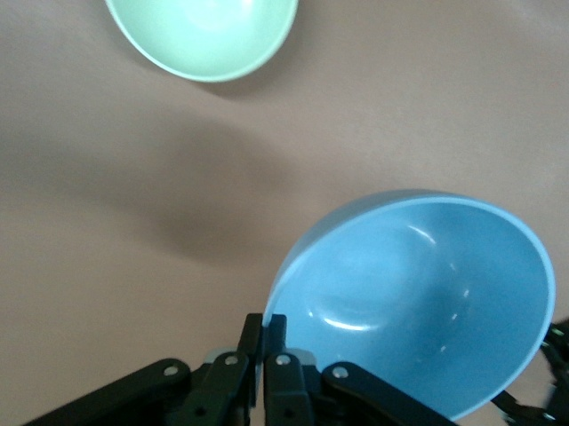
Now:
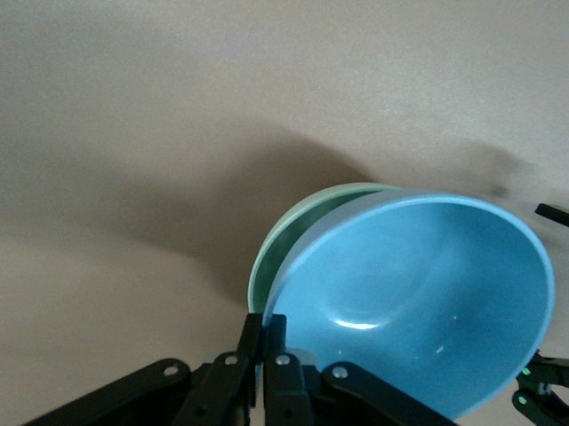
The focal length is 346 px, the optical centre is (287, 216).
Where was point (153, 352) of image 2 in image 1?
hidden
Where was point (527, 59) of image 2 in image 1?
hidden
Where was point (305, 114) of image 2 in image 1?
hidden
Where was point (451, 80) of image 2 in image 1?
hidden
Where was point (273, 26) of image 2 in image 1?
hidden
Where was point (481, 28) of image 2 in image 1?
hidden
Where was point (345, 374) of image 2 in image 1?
on the gripper
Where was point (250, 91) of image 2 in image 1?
hidden
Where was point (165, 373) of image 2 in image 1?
on the gripper
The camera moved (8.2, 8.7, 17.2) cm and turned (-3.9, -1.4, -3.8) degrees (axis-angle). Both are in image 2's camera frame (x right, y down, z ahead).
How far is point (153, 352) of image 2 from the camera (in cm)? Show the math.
Same point in image 1: hidden, so can't triangulate
Depth ≈ 26.8 cm
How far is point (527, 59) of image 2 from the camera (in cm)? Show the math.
Same point in image 1: hidden, so can't triangulate
Depth ≈ 21.3 cm
